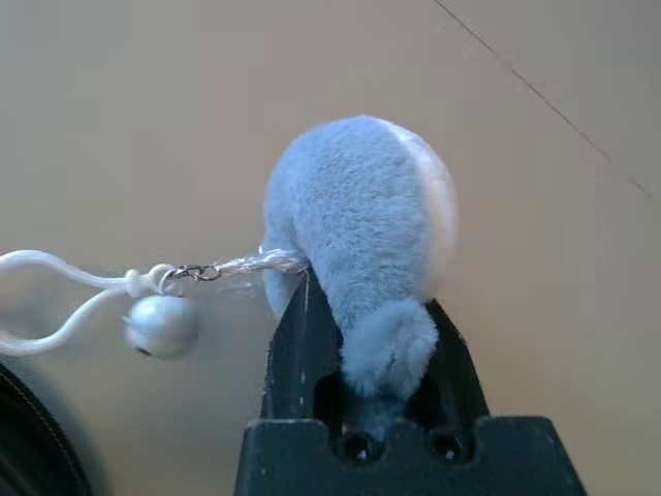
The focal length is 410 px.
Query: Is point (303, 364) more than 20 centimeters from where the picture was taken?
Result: no
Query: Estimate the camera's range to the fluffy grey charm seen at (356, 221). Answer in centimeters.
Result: Depth: 10.2 centimeters.
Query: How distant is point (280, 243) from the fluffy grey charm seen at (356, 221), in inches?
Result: Estimated: 1.3 inches.
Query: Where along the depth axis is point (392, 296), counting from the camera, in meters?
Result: It's 0.096 meters away.
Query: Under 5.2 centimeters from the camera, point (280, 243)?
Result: no
